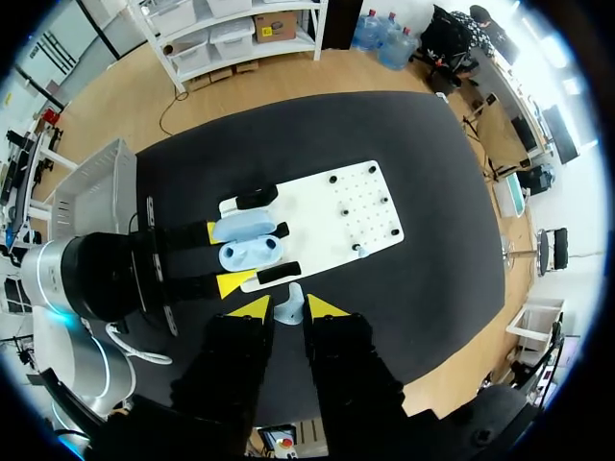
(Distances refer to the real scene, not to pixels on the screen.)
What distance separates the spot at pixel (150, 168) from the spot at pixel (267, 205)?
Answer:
11.2 inches.
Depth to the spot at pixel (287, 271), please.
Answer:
11.6 inches.
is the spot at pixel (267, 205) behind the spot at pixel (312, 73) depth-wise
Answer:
No.
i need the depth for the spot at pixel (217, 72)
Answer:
46.7 inches.
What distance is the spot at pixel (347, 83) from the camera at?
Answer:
49.0 inches.
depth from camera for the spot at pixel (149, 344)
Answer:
11.4 inches.
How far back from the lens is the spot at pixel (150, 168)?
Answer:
13.5 inches.
